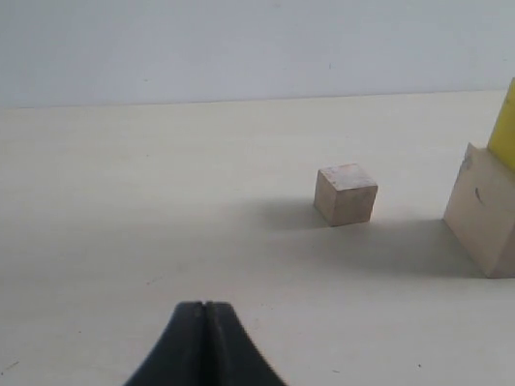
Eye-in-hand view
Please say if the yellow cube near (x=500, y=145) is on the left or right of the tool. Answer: Right, as far as I can tell.
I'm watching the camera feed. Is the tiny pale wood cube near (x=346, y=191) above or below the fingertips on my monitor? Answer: The tiny pale wood cube near (x=346, y=191) appears above the fingertips in the image.
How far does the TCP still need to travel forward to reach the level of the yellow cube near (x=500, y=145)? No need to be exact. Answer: Estimated 26 centimeters.
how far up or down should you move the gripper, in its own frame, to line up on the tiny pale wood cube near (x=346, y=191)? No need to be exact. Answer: The gripper should go 6 centimeters down.
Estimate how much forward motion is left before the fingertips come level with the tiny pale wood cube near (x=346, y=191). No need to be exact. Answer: The tiny pale wood cube near (x=346, y=191): 29 centimeters.
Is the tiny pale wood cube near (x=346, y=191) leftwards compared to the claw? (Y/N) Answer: N
